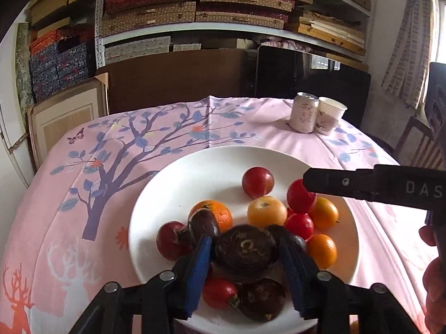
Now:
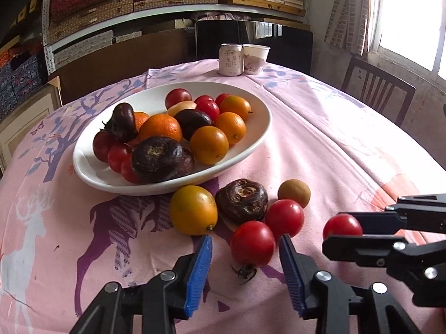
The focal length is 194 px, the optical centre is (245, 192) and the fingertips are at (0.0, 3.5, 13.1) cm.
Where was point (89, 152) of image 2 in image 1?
[148, 236]
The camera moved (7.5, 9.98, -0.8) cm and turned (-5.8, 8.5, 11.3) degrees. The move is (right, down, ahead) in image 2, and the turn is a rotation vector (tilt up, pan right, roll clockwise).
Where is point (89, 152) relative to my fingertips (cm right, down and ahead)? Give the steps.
In image 1: (148, 236)
Lens distortion: too large to triangulate
Estimated depth ≈ 17.7 cm
Right of the camera ≈ -19.2 cm
Down from the camera ≈ -4.9 cm
Offset = (right, down, depth) − fingertips = (-19.2, -4.9, 17.7) − (0.0, 3.5, 13.1) = (-19.2, -8.4, 4.6) cm
Between the fingers? no
